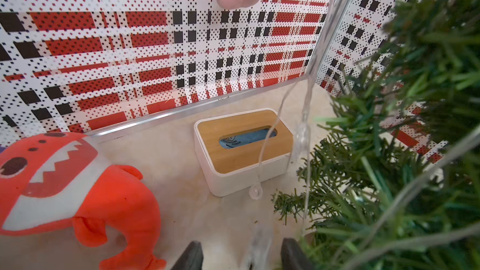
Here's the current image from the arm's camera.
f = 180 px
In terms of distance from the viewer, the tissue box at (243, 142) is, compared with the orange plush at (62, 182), farther.
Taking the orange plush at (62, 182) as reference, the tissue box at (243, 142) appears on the right side in the photo.
